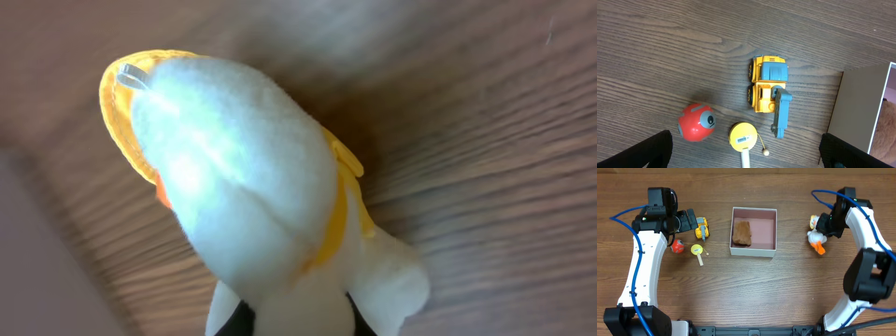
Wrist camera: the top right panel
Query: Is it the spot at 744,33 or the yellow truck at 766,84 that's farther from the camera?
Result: the spot at 744,33
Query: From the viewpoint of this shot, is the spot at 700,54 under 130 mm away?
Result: no
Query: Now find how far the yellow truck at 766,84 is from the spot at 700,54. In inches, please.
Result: 5.5 in
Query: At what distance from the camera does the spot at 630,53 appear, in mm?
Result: 268 mm
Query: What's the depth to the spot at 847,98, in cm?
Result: 27.2 cm
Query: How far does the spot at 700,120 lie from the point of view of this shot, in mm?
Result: 217 mm
